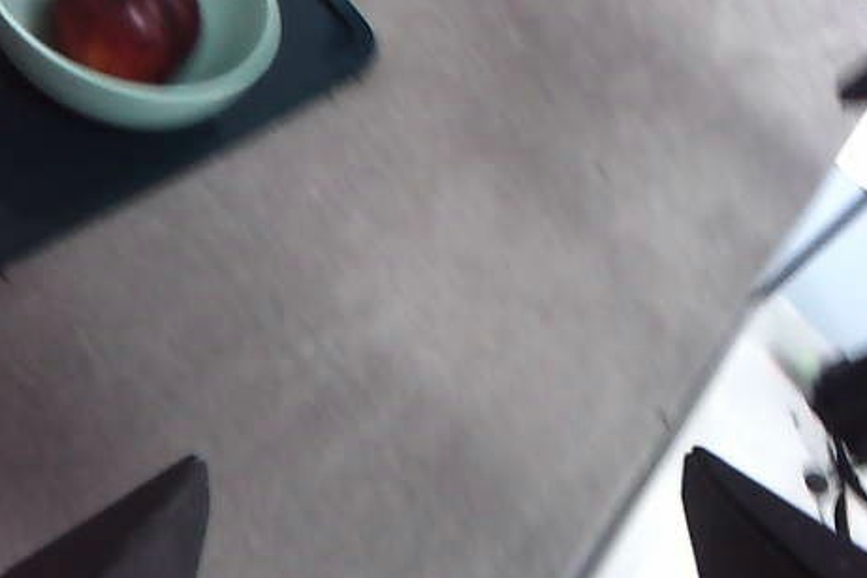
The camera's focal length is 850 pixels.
Operator: What's the sideways direction that gets the gripper clear of the bowl located at x=237, y=44? Return JSON.
Robot: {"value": "right"}
Operator: With the wrist camera held in place, toward which side should the plum be moved to centre it horizontally in the image? Return JSON.
Robot: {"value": "right"}
